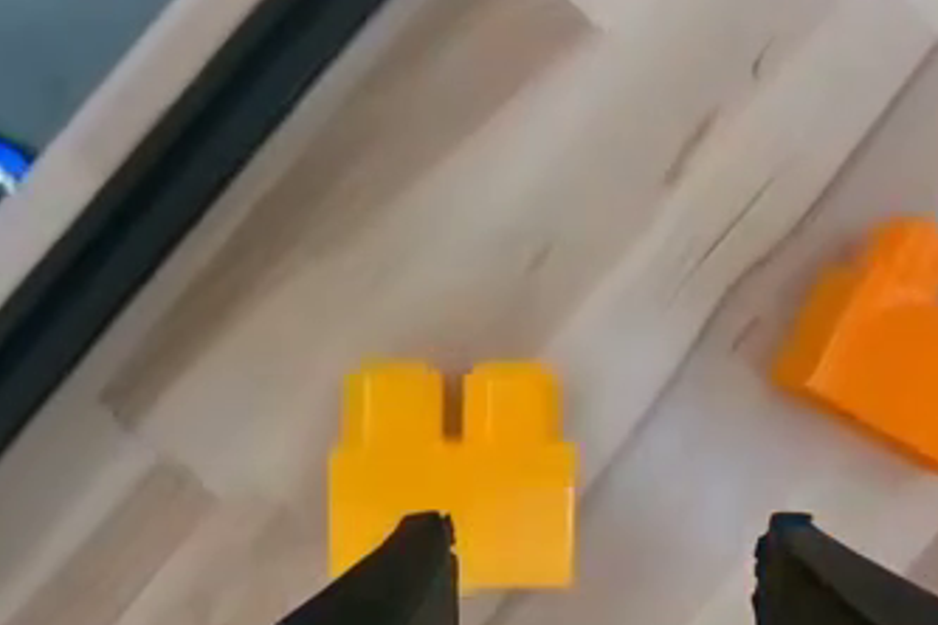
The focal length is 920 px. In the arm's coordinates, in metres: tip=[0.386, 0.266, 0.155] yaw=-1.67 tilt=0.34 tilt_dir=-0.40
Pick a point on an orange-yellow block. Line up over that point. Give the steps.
Orange-yellow block: pixel (491, 480)
Where the gripper would land: (517, 459)
Offset right in the image ≈ -0.006 m
Offset up in the image ≈ -0.006 m
Image right, in the arm's axes = (cos(yaw), sin(yaw)) = (cos(-1.67), sin(-1.67)) = (-0.099, -0.995)
Image up, in the arm's axes = (-sin(yaw), cos(yaw)) = (0.995, -0.099)
Move = offset right × image right + offset up × image up = -0.006 × (-0.099, -0.995) + (-0.006) × (0.995, -0.099) = (-0.005, 0.007) m
Target = tip + move = (0.386, 0.266) + (-0.005, 0.007) = (0.381, 0.273) m
Length of the move = √((-0.005)² + 0.007²) = 0.009 m
Lined up to begin with (within 0.02 m)? 0.009 < 0.02, so yes
